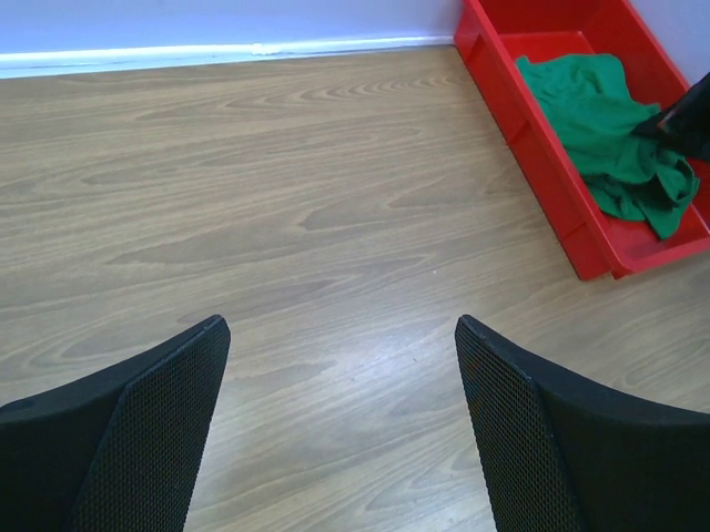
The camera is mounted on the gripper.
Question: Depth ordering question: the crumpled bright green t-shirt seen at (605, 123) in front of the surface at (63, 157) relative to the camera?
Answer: no

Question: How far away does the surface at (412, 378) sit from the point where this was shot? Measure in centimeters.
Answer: Estimated at 43.2 cm.

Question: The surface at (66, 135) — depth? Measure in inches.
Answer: I'd say 17.5 in.

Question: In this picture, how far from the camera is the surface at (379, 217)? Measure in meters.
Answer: Roughly 0.495 m.

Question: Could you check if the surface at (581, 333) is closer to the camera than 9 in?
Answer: no

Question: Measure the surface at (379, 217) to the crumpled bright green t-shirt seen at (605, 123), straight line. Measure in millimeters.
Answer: Straight line: 362 mm.

